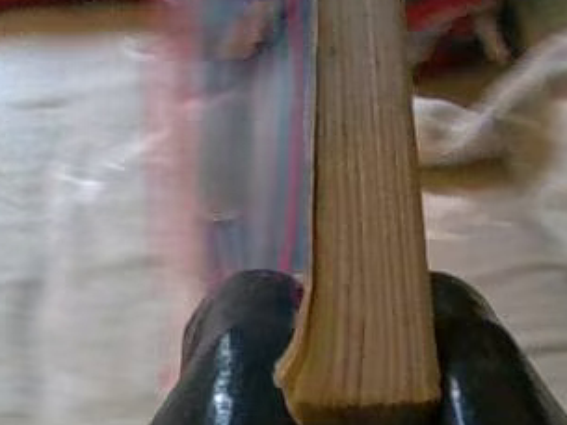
Which object, pixel (389, 325) or pixel (510, 153), has more distance to the camera?
=> pixel (510, 153)
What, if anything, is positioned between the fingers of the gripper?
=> A tan object with fine lines along its length, resembling the page edges of a book, is between the black fingers.
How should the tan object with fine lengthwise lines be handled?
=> Grip firmly but gently by its sides.
Along the viewing direction, how far away is pixel (125, 154)? Measure in cm. Digits only.
=> 73.7
Is the book at (361, 195) or pixel (138, 388) the nearer one?
=> book at (361, 195)
Please report the distance between the lens and pixel (75, 338). Measure in cm. Digits only.
=> 55.4
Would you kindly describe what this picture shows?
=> The picture shows a tan, finely lined object resembling a book seen edge-on between two glossy black gripper fingers, above a blurred background with whitish material, a blue and pink striped area, and some red at the top.
